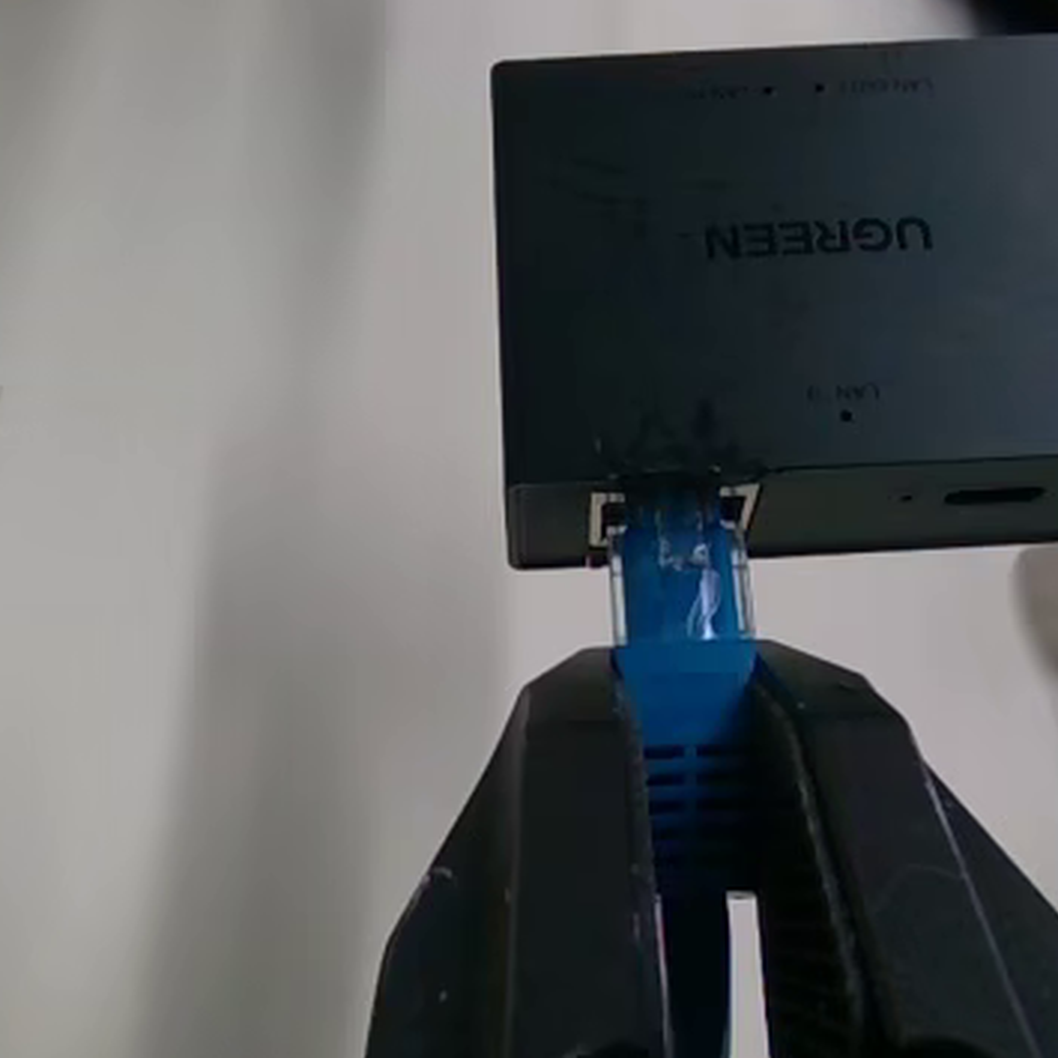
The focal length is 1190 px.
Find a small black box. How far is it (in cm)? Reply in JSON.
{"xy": [826, 279], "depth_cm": 10.2}
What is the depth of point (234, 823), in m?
0.152
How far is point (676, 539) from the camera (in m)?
0.097
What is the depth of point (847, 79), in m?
0.111
